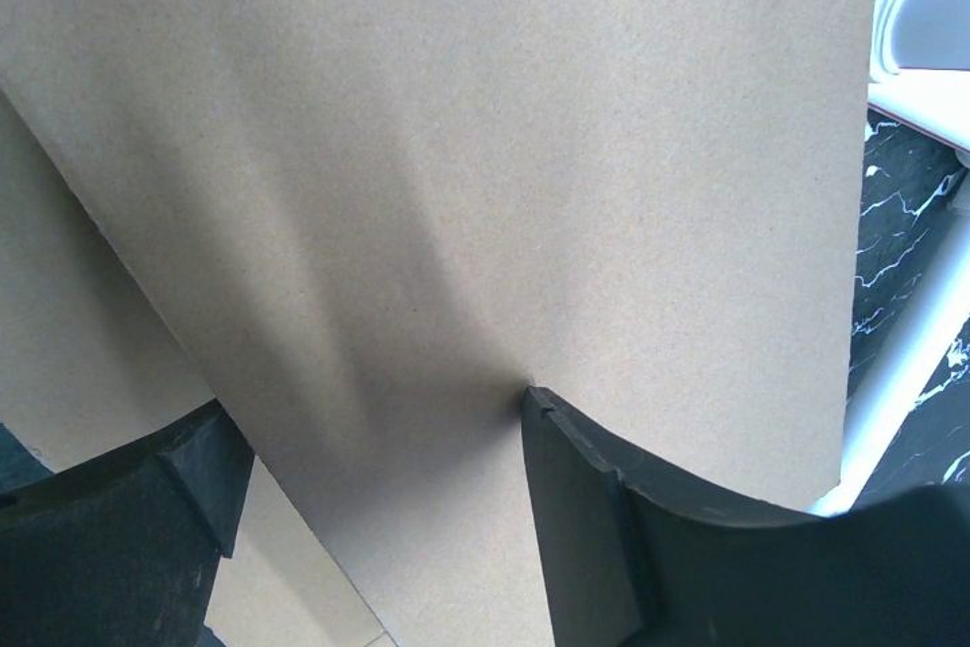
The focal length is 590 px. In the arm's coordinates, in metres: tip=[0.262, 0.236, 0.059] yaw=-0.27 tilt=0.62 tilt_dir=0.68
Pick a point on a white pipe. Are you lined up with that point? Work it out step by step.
White pipe: at (946, 295)
Spot straight below the gripper: (386, 398)
Gap right in the image: about 0.308 m
Gap up in the image: about -0.021 m (measured parallel to the ground, though from here the point appears above the landing spot)
Image right, in the arm's axes = (cos(yaw), sin(yaw)) = (cos(-0.27), sin(-0.27)) = (0.964, -0.267)
Image up, in the arm's axes = (-sin(yaw), cos(yaw)) = (0.267, 0.964)
Move = gap right * image right + gap up * image up = 0.308 * (0.964, -0.267) + (-0.021) * (0.267, 0.964) = (0.291, -0.102) m
New position = tip + move = (0.262, 0.236) + (0.291, -0.102) = (0.553, 0.134) m
Length of the move = sqrt(0.291^2 + (-0.102)^2) = 0.308 m
Lined up (within 0.02 m)? 0.308 >= 0.02, so no
